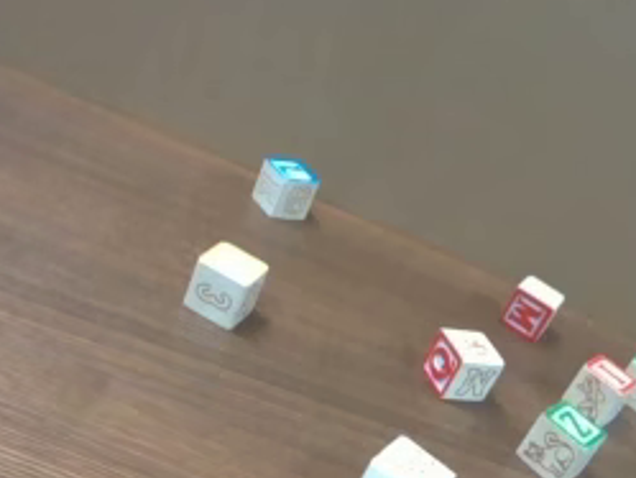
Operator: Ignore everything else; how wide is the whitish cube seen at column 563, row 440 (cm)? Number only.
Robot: 3.4
